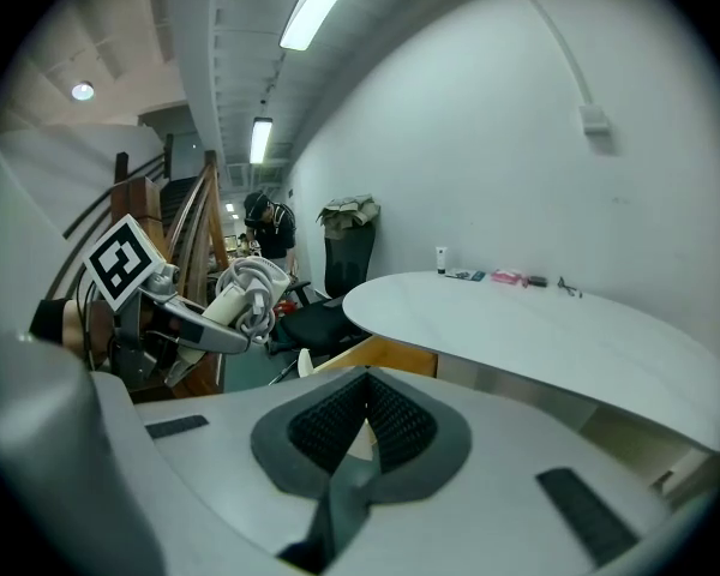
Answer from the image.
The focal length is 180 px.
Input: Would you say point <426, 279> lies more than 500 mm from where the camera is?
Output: Yes
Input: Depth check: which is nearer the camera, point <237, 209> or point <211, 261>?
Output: Point <211, 261>
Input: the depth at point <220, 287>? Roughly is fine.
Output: About 207 mm
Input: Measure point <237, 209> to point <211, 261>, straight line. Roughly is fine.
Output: About 2246 mm
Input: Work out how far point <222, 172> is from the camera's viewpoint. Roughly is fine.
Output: About 2430 mm
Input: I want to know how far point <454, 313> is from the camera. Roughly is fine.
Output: About 412 mm
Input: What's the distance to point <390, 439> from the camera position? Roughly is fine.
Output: About 83 mm
